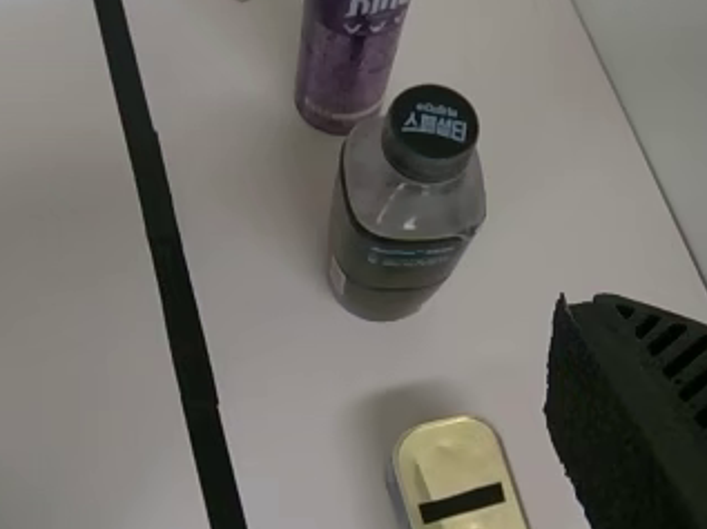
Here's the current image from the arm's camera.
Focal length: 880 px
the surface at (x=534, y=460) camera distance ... 0.485 metres.
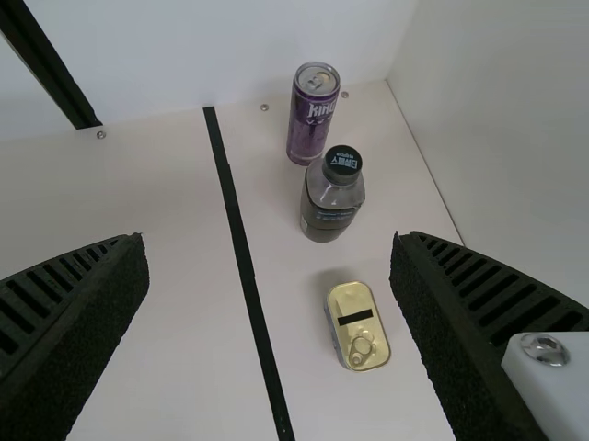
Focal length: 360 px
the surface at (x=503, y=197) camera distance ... 0.434 metres.
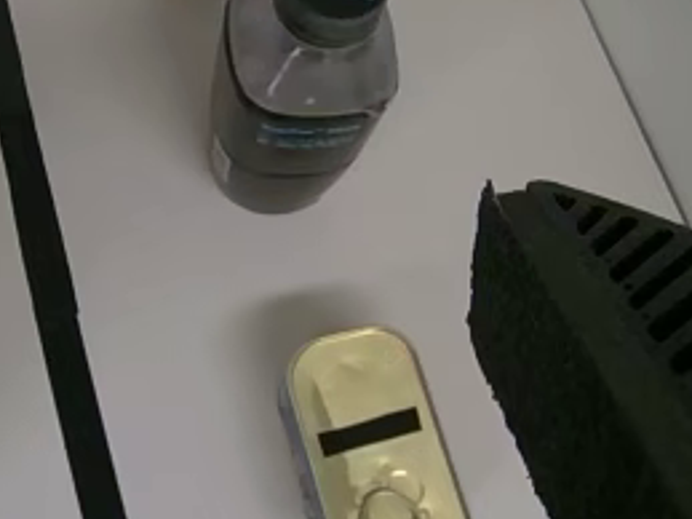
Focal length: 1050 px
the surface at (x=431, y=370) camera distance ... 0.500 metres.
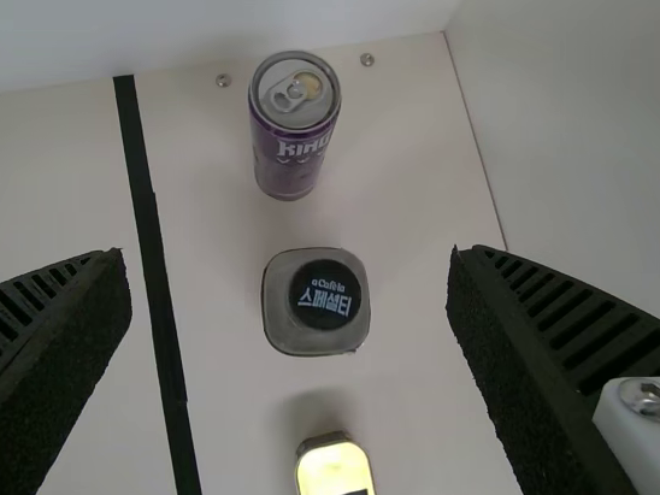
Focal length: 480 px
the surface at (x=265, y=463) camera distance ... 0.383 metres.
